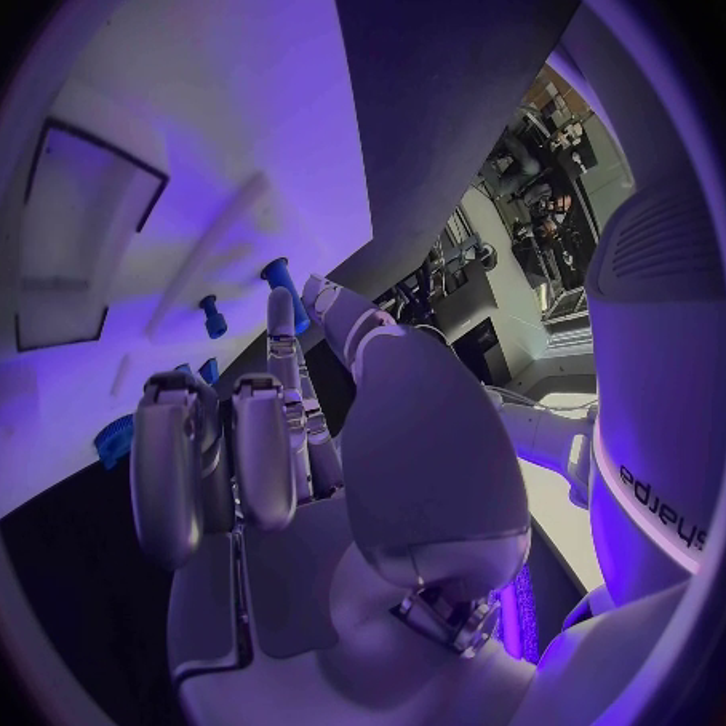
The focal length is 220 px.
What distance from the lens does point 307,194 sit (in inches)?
4.29

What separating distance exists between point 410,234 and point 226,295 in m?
0.281

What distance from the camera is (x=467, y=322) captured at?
4.818 ft

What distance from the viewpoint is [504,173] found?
1.645 meters

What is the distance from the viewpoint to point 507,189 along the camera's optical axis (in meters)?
1.713

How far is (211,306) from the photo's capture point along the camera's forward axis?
11.2 cm

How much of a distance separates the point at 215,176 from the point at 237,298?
8.8 centimetres

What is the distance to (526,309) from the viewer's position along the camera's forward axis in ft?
8.274

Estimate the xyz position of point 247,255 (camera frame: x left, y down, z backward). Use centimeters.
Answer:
(6.7, -5.1, -10.9)

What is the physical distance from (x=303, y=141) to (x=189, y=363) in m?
0.174

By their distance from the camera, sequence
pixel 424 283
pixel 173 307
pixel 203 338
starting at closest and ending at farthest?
pixel 173 307 < pixel 203 338 < pixel 424 283

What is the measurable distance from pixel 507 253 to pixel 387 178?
315.4cm

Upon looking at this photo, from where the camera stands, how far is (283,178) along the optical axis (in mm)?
87

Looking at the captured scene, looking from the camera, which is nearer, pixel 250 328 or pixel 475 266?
pixel 250 328

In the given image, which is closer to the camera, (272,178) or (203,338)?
(272,178)

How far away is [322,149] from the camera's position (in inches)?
3.41

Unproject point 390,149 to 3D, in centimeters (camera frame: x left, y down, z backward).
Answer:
(-2.0, -11.6, -11.9)

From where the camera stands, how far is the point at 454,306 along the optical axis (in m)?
1.456

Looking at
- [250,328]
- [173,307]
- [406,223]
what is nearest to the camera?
[173,307]

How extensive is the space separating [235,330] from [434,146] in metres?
0.220

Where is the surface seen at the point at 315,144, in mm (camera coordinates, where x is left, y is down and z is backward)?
(21, -84, -82)

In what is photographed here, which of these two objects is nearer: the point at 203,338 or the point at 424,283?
the point at 203,338
